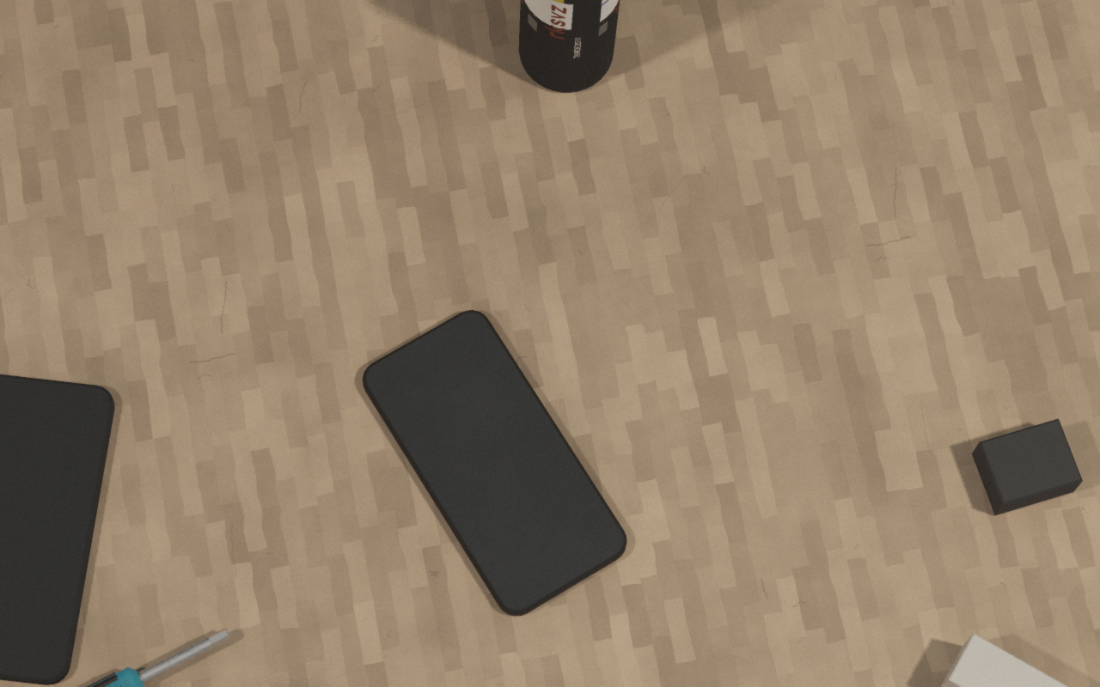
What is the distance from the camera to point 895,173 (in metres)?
1.457

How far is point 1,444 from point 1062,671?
0.568 metres

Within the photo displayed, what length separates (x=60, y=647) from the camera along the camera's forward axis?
1.351 meters

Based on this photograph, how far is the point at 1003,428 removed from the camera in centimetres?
141.1

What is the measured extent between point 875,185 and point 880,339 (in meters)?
0.090

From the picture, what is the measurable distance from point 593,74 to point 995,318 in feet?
0.843

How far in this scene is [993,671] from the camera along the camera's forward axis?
133.6 centimetres

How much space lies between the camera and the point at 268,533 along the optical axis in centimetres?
138.2

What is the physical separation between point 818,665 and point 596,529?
0.135m

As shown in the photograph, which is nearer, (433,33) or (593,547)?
(593,547)

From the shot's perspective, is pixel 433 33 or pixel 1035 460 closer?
pixel 1035 460

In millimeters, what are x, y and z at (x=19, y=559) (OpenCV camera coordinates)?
(-275, 112, 1366)

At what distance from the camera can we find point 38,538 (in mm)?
1370

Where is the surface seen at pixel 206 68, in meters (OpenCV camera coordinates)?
(-0.191, -0.153, 1.466)

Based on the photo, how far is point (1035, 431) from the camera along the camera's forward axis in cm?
138.6

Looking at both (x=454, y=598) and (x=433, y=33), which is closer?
(x=454, y=598)

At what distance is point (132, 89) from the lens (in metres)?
1.461
